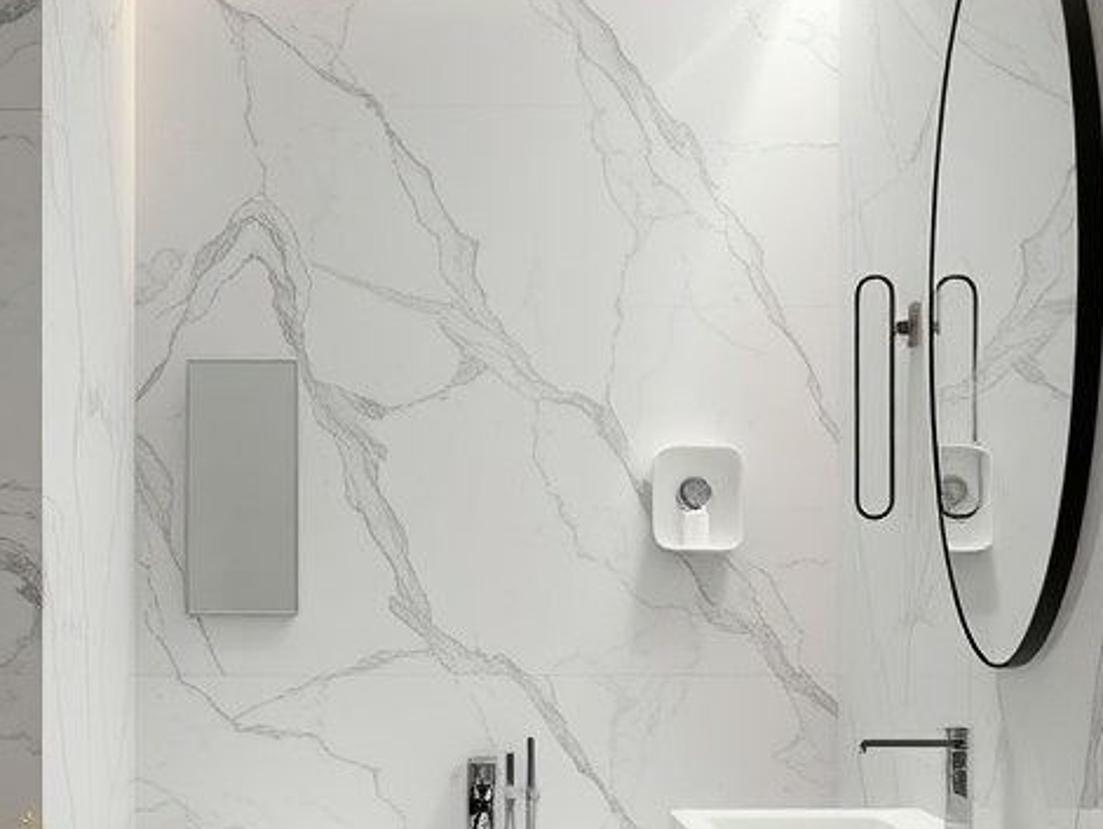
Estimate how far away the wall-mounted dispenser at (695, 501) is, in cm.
457.0
